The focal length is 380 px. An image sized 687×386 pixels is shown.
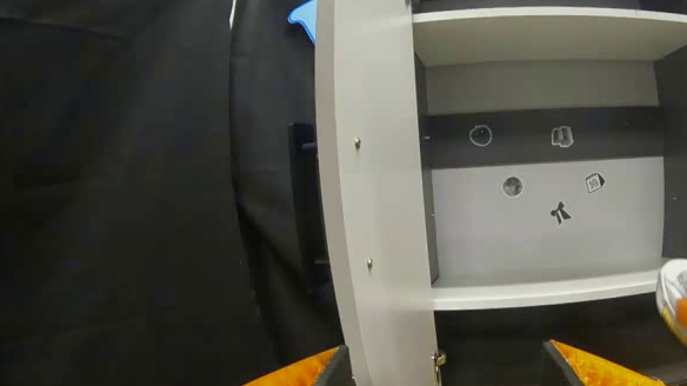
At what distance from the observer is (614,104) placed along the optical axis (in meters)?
0.57

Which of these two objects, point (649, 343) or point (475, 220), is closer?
point (649, 343)

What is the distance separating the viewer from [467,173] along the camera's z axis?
0.69 metres

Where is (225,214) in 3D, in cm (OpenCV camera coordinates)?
(-31.3, 6.3, 95.2)

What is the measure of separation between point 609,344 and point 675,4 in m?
0.70

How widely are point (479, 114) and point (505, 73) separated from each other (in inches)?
4.29

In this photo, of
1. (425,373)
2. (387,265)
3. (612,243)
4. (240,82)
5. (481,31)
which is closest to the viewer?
(387,265)

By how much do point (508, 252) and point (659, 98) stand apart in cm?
47.9

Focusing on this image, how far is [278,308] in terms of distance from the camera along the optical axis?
1052 millimetres

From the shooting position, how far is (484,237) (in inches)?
27.13

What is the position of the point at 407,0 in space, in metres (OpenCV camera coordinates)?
(0.067, -0.285, 0.428)

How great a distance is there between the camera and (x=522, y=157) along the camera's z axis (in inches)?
25.49

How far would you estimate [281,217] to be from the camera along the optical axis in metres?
1.02

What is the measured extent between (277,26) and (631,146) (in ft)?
3.24

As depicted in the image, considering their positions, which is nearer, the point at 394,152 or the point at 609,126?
the point at 394,152

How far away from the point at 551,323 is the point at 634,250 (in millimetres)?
244

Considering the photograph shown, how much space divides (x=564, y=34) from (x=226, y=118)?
0.83m

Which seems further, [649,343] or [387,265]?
[649,343]

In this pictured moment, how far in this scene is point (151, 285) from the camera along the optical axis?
0.75m

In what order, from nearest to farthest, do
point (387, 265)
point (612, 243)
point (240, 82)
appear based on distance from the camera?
point (387, 265) → point (612, 243) → point (240, 82)

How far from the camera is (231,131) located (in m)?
1.02

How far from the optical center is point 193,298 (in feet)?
2.74

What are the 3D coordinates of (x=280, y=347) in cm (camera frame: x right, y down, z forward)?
(-22.3, 53.2, 107.3)
